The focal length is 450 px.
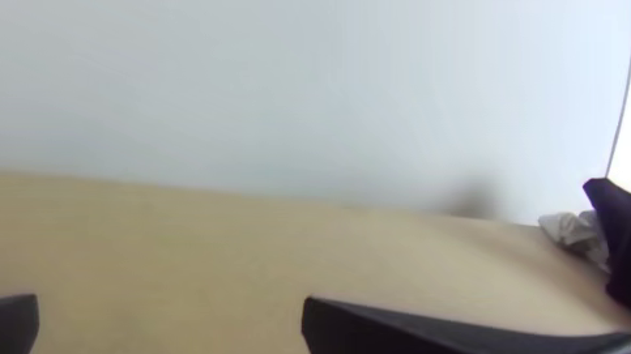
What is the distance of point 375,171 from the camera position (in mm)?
805

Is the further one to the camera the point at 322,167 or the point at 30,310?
the point at 322,167

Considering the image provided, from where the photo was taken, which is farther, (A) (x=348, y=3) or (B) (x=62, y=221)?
(A) (x=348, y=3)

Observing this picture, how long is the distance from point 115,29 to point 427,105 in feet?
1.771

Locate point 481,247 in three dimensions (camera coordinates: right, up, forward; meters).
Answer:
(0.249, -0.096, 0.626)

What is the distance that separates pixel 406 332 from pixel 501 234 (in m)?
0.712

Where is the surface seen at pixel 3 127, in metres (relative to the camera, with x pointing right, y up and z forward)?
(-0.449, 0.079, 0.542)

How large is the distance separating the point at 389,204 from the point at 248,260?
0.471 m

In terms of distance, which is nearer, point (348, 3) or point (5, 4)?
point (5, 4)

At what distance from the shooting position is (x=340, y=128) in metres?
0.748

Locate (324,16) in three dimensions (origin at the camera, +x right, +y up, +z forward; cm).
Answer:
(2.5, 24.5, 67.2)

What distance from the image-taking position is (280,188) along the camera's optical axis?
2.440ft

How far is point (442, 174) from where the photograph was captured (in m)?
0.867

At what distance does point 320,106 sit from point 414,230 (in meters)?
0.247

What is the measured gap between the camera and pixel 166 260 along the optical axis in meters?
0.376

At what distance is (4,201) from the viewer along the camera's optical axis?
38.4 centimetres

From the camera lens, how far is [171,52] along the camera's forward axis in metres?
0.604

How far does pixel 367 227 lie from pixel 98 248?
0.338m

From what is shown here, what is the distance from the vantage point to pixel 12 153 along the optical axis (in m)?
0.558

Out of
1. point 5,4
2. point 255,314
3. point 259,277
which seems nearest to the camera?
point 255,314

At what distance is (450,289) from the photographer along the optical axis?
47.4cm

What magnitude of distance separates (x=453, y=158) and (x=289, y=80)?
0.379m

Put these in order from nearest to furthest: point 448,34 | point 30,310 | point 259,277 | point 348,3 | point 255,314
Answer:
point 30,310, point 255,314, point 259,277, point 348,3, point 448,34
